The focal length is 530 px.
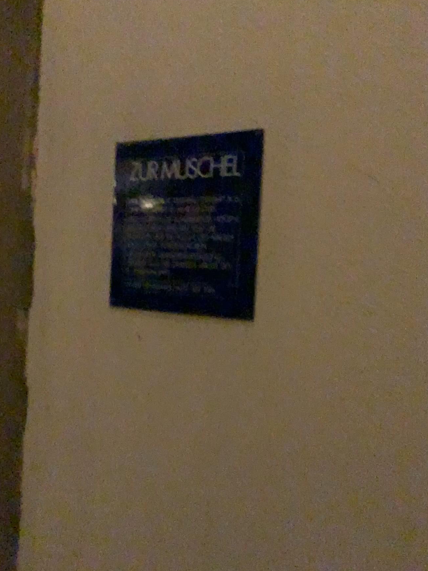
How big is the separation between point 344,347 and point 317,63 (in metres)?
0.39

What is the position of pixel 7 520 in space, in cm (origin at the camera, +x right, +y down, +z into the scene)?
(-42, 48, 108)

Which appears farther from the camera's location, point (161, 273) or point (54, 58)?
point (54, 58)

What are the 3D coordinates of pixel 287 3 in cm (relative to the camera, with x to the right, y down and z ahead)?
(10, -40, 75)

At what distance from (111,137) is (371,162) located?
1.48ft

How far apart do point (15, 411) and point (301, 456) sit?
23.9 inches

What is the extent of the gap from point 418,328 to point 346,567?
0.33 meters

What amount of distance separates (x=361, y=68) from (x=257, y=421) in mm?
507

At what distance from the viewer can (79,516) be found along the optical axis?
95 cm

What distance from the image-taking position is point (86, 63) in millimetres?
947

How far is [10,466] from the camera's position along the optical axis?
1.10 meters

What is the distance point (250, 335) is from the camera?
78cm

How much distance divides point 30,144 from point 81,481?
64 centimetres

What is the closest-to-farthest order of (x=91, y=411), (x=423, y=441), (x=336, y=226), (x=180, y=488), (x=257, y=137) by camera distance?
(x=423, y=441), (x=336, y=226), (x=257, y=137), (x=180, y=488), (x=91, y=411)

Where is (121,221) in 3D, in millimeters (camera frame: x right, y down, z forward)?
(-157, -109, 904)

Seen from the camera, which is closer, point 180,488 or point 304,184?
point 304,184

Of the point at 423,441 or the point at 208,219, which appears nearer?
the point at 423,441

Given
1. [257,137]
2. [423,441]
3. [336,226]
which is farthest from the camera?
[257,137]

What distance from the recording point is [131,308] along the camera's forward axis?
2.93 ft

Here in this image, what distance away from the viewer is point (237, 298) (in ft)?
2.59

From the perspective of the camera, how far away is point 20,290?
1031mm

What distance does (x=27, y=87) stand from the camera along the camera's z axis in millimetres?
1058

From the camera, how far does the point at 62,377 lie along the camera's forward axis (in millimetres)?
975
